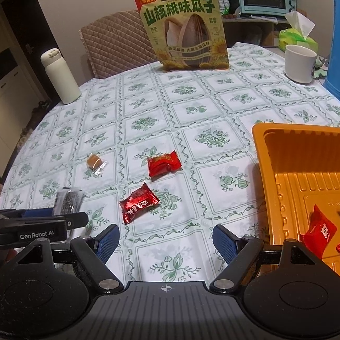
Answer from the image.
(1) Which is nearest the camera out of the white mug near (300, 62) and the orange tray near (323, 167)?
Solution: Looks like the orange tray.
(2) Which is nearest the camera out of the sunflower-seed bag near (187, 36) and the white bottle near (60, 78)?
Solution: Looks like the sunflower-seed bag.
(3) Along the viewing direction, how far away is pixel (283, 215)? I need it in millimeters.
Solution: The camera is 202 mm from pixel (283, 215).
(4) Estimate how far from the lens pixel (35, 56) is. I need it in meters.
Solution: Approximately 2.065 m.
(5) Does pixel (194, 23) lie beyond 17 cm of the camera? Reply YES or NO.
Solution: YES
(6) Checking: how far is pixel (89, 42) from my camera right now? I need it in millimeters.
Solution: Looks like 899 mm.
